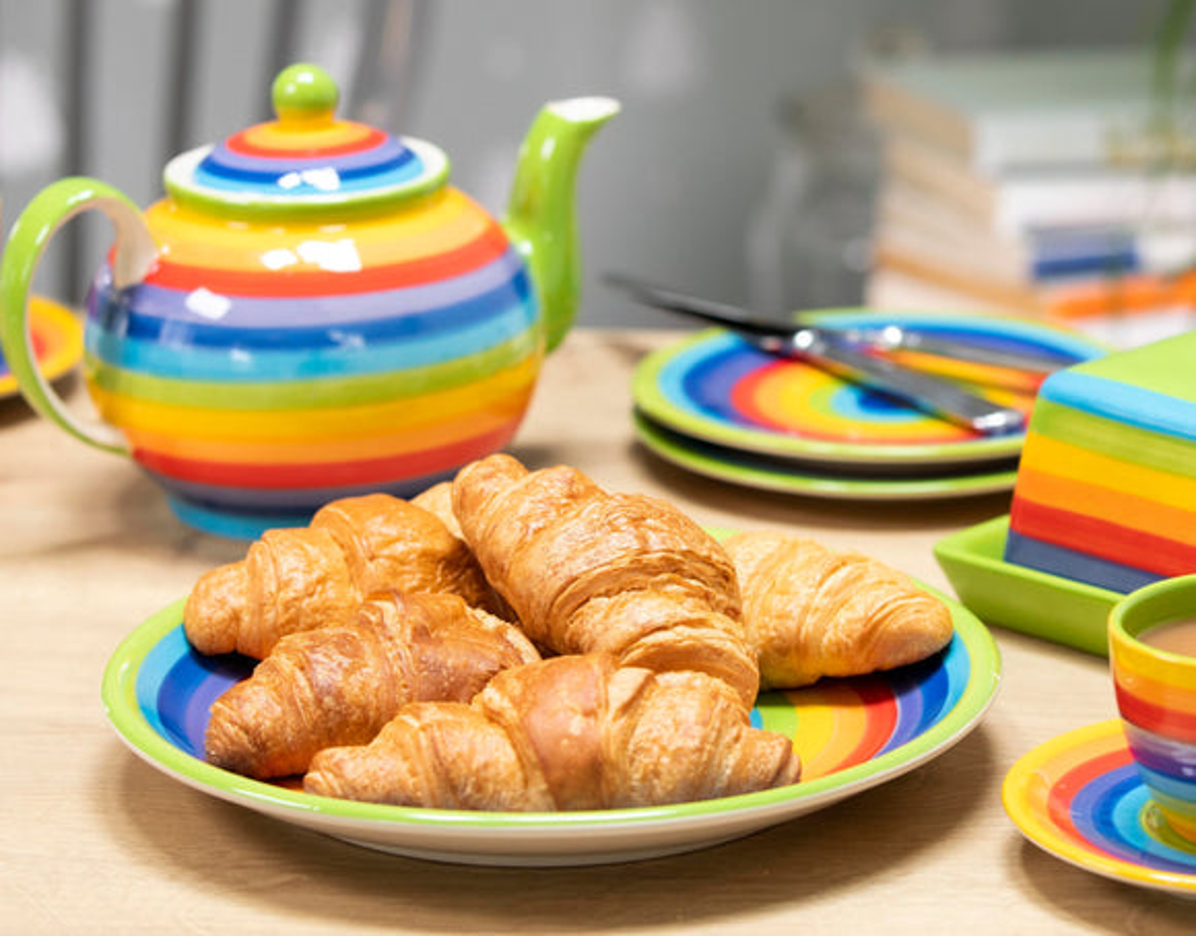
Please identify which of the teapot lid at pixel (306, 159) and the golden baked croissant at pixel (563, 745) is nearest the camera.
the golden baked croissant
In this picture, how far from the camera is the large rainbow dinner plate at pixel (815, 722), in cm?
85.4 cm
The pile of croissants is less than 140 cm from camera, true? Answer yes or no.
yes
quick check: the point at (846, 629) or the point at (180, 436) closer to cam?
the point at (846, 629)
